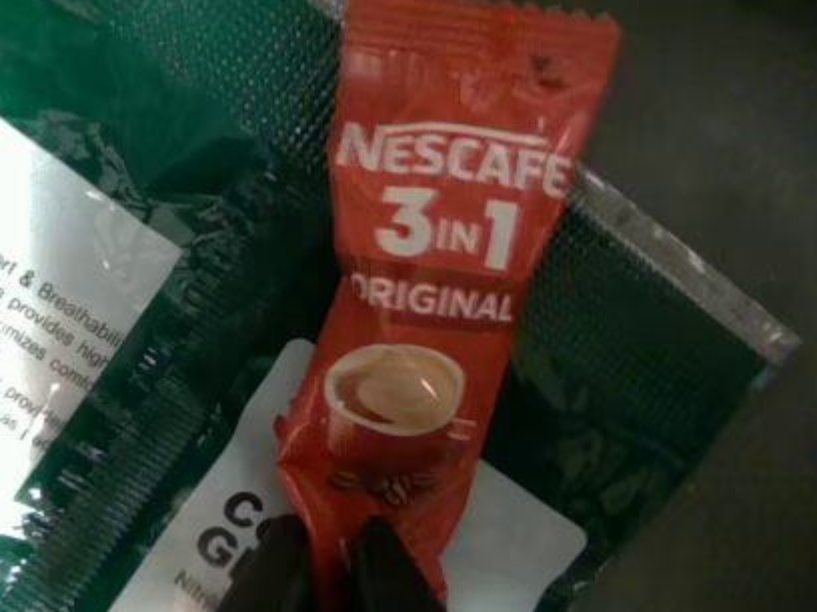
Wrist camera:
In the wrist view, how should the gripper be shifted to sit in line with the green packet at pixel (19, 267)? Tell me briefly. Slide 0.044 m left and 0.038 m up.
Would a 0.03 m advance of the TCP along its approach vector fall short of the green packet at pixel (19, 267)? no
